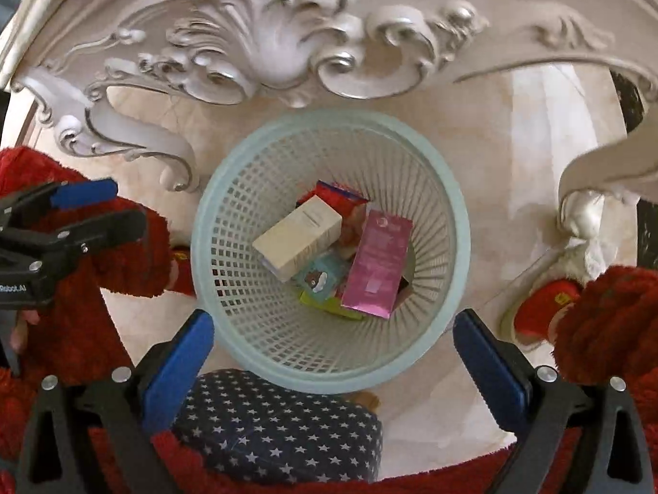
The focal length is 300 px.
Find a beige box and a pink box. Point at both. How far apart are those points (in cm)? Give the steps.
Beige box: pixel (310, 227), depth ≈ 33.5 cm
Pink box: pixel (382, 253), depth ≈ 32.7 cm
Difference across the image ≈ 8.6 cm
Depth difference = 33.5 − 32.7 = 0.8 cm
Distance = √(difference across the image² + depth difference²) = √(8.6² + 0.8²) = 8.6 cm
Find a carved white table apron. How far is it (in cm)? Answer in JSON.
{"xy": [232, 7], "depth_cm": 11.9}
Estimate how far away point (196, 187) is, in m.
0.560
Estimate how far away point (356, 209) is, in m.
0.365
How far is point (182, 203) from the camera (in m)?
0.570
